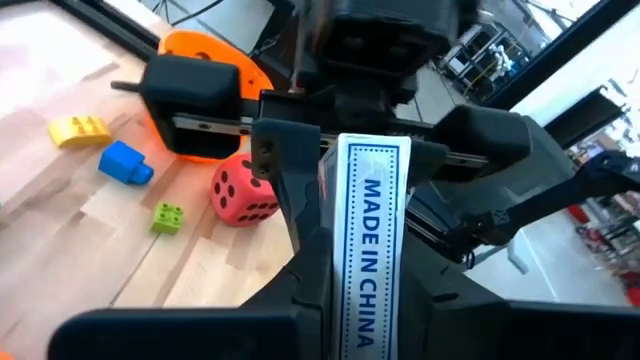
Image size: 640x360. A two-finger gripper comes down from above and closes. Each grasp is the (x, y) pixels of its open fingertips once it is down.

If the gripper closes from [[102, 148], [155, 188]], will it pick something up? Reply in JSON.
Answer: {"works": true}

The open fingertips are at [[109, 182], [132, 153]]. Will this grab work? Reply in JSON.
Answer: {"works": true}

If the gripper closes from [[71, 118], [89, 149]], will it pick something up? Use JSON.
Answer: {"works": true}

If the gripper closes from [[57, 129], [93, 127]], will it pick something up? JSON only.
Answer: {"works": false, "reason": "too_narrow"}

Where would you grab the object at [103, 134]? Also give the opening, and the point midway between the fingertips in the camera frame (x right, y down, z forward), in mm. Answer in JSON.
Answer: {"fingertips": [[70, 115], [87, 154]], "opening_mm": 68, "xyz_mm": [-314, -63, 412]}

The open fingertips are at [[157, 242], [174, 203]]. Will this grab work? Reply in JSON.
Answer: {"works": true}

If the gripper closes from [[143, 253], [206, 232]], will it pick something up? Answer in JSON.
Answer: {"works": false, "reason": "misses"}

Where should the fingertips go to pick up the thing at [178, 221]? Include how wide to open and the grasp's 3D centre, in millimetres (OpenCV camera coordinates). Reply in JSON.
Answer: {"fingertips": [[143, 215], [187, 227]], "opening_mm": 54, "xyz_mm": [-200, 49, 411]}

